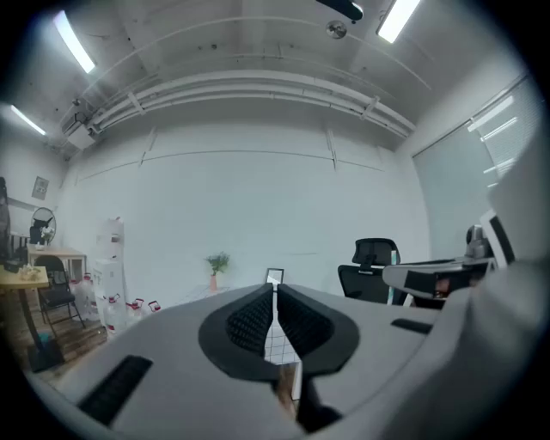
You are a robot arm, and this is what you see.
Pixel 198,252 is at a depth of 1.14 meters.
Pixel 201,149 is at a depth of 1.35 meters.
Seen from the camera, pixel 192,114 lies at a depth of 1.46 meters.
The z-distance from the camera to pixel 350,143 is 1.61 meters.
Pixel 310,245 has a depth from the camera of 1.26 meters.
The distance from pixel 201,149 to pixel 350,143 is 2.05 meters.
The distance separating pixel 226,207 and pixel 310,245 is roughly 0.92 meters.
